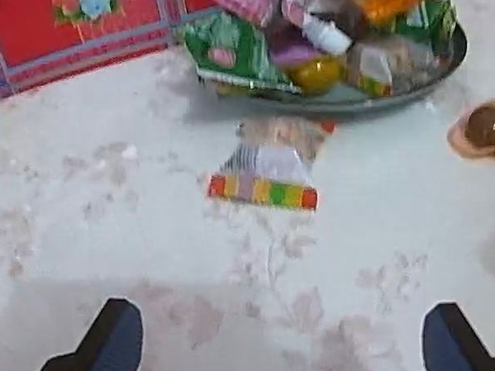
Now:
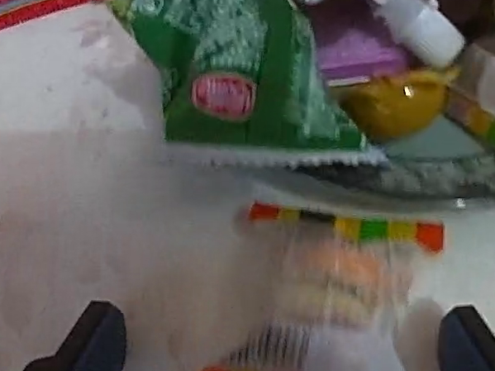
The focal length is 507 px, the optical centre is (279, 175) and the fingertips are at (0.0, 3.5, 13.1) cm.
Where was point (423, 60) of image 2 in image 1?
[327, 52]
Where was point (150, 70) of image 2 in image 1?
[192, 74]
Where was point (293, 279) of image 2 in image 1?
[252, 133]
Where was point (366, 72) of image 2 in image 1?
[299, 61]
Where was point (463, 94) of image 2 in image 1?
[352, 69]
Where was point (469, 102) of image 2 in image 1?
[356, 73]
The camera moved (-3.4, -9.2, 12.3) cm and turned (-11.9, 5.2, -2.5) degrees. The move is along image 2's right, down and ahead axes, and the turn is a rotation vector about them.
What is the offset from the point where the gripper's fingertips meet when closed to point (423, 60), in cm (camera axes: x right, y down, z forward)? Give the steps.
In image 1: (327, 52)
Lens distortion: small
Without the rotation = (327, 52) rotated by (11.9, -5.2, 2.5) degrees = (291, -65)
Shift in x = 291 - 423 = -132 px
Pixels from centre = 291 - 279 = 12 px
Depth = (focal length * move right - pixels from centre * move ahead) / shift = (507 * (-3.4) - 12 * 12.3) / (-132) = (-1723.8 - 147.6) / (-132) = -1871.4 / (-132) = 14.2 cm
Right of the camera ~ 4.2 cm
Down from the camera ~ -3.4 cm
Offset = (right, down, depth) - fingertips = (4.2, -3.4, 14.2) - (0.0, 3.5, 13.1) = (4.2, -6.9, 1.1) cm
Between the fingers? no
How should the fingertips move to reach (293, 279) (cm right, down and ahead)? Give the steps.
In image 1: (252, 133)
Lens distortion: small
Without the rotation = (252, 133) rotated by (11.9, -5.2, 2.5) degrees = (208, 20)
Shift in y = 20 - 279 = -259 px
Pixels from centre = 20 - 175 = -155 px
Depth = (focal length * move down - pixels from centre * move ahead) / shift = (507 * (-9.2) - (-155) * 12.3) / (-259) = (-4664.4 - (-1906.5)) / (-259) = -2757.9 / (-259) = 10.6 cm
Right of the camera = (x - centre x) * depth / focal length = (293 - 279) * 10.6 / 507 = 0.3 cm
Down from the camera = (y - centre y) * depth / focal length = (279 - 175) * 10.6 / 507 = 2.2 cm
Offset = (right, down, depth) - fingertips = (0.3, 2.2, 10.6) - (0.0, 3.5, 13.1) = (0.3, -1.3, -2.5) cm
Between the fingers? no
